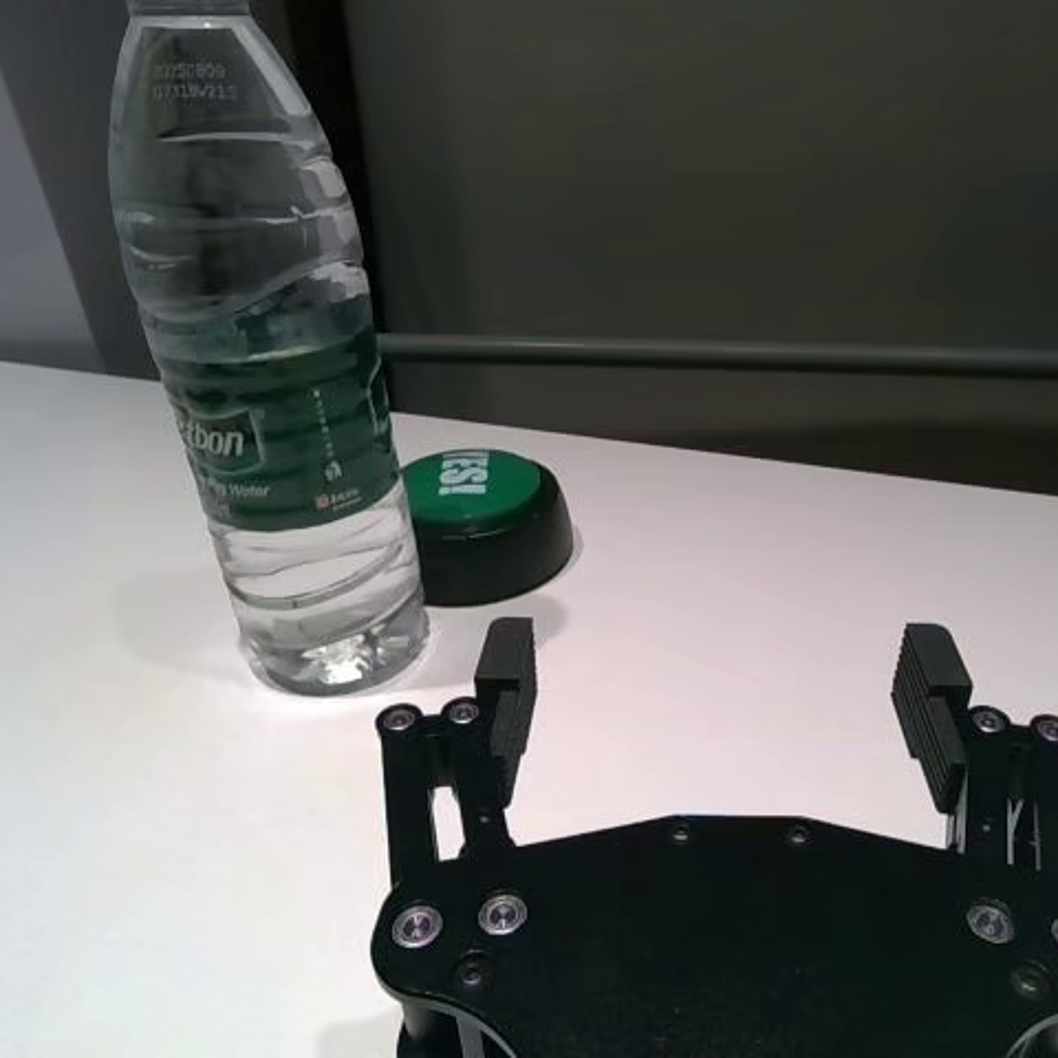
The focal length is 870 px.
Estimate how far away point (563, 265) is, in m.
0.894
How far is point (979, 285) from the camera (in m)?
0.853
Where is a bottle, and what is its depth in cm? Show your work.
Pixel: (236, 219)
Opposite edges: (157, 362), (370, 319)
Span in pixels = √((370 - 157)² + (362 - 319)²) = 217 px
Actual span ≈ 5.9 cm
Distance from the camera = focal length · actual span / span in pixels = 870 · 5.9 / 217 = 23.7 cm
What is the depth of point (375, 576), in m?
0.289
